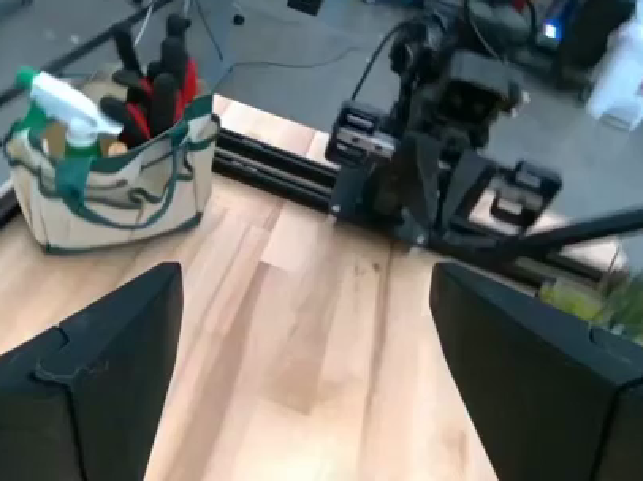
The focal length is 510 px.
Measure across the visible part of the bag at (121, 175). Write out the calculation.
True span ~ 18.6 cm
Endpoints: (15, 190), (211, 164)
Apparent span = sqrt((211 - 15)**2 + (190 - 164)**2) = 198 px
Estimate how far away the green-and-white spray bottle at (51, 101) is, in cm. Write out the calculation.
True span ~ 8.4 cm
Endpoints: (17, 72), (97, 142)
Apparent span = sqrt((97 - 17)**2 + (142 - 72)**2) = 106 px
Distance = focal length * true span / apparent span = 510 * 8.4 / 106 = 40.4 cm
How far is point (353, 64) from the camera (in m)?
3.178
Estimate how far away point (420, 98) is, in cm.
44.1
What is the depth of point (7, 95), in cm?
213.3
